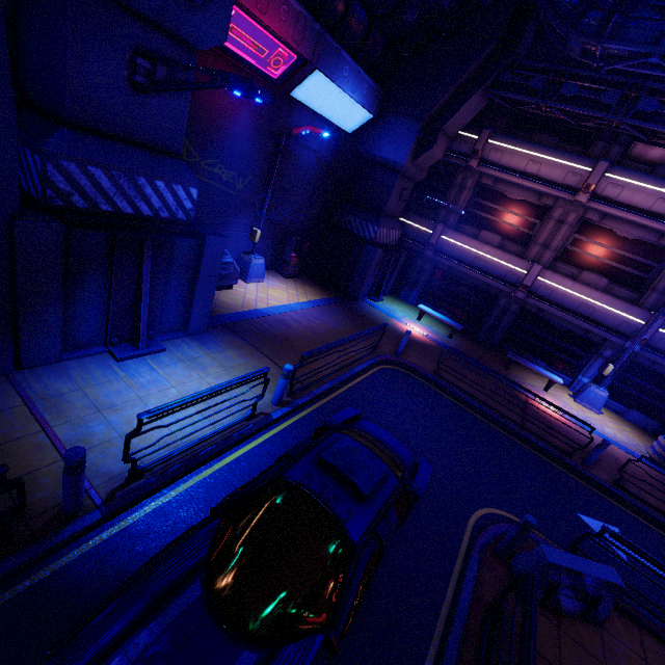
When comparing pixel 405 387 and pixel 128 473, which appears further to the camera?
pixel 405 387

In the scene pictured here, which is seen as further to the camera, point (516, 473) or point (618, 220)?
point (618, 220)

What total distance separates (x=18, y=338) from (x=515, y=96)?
17.3m

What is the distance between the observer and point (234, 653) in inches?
118

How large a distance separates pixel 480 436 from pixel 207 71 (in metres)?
10.8

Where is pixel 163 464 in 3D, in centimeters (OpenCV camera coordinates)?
(-278, 218, 546)

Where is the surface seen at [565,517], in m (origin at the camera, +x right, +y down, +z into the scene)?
(5.75, 4.57, 8.20)

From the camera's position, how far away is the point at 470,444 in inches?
376

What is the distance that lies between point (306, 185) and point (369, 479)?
13944 mm

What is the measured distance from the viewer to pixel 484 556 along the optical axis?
613cm

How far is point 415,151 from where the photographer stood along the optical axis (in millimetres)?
14875

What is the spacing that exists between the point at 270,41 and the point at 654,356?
18787 mm

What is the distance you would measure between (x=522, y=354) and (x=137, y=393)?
17.6 meters

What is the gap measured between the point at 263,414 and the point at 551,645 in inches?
243

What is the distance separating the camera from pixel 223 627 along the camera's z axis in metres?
3.12

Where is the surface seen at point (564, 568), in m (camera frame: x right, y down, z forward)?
(3.80, 3.87, 5.44)

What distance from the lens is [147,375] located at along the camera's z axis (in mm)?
7098

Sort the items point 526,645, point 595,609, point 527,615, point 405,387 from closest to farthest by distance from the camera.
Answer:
point 526,645 → point 527,615 → point 595,609 → point 405,387

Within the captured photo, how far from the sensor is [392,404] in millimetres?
9898

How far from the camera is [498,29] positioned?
1213 cm

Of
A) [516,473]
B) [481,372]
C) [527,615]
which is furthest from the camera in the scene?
[481,372]

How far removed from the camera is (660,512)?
9.52m

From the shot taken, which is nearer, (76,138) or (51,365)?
(76,138)
